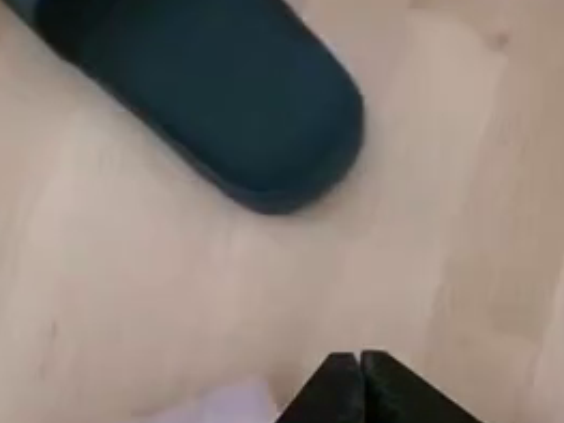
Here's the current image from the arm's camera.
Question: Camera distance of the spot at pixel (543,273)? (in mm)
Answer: I'd estimate 303 mm.

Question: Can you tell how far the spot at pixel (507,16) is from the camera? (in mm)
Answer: That's 324 mm.

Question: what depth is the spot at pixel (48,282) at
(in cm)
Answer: About 31.7 cm from the camera.

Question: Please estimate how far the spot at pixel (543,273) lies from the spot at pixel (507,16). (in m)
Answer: ~0.118 m

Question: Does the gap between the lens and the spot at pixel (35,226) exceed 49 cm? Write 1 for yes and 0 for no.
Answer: 0

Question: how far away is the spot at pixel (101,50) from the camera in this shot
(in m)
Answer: The spot at pixel (101,50) sits about 0.303 m away.

